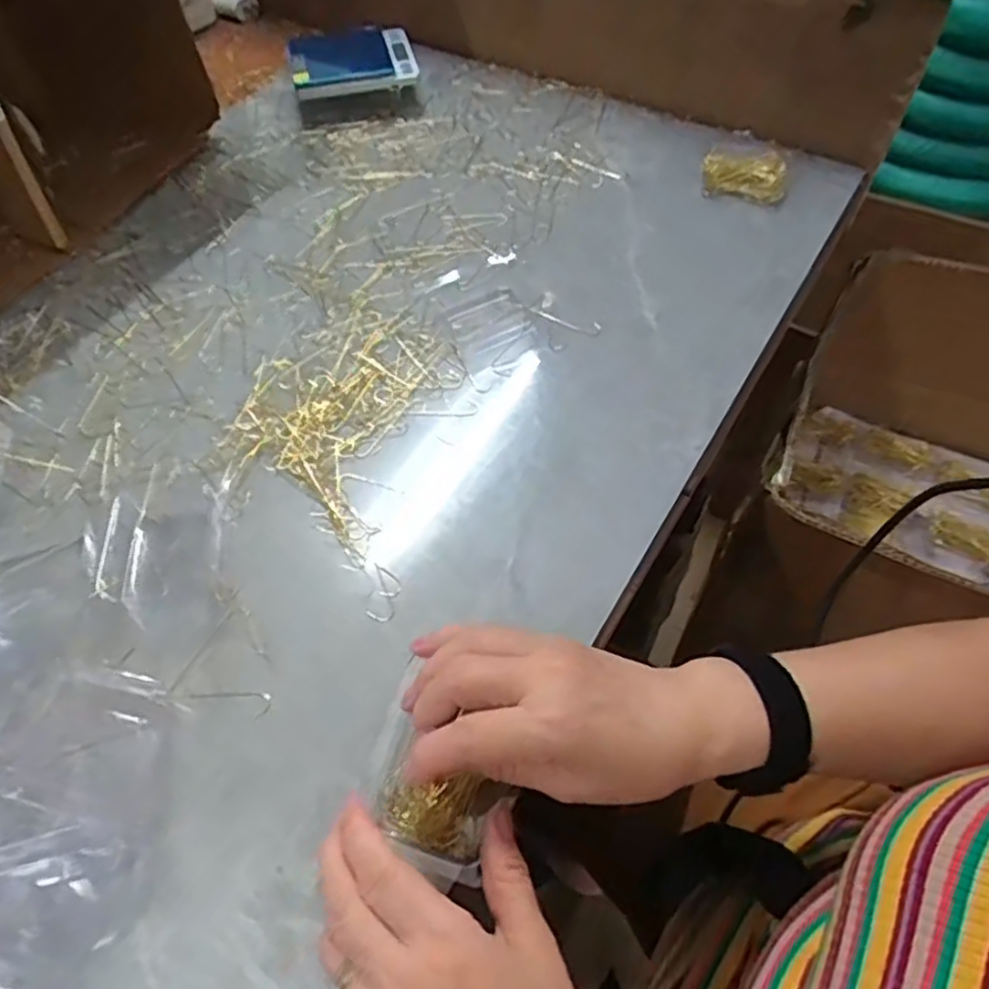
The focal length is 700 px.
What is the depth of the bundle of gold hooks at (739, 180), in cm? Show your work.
Edges: (701, 175), (787, 175)
Actual size ~ 7.5 cm
Apparent size = 787 - 701 = 86 px
Distance from the camera = focal length * actual size / apparent size = 700 * 7.5 / 86 = 61.0 cm
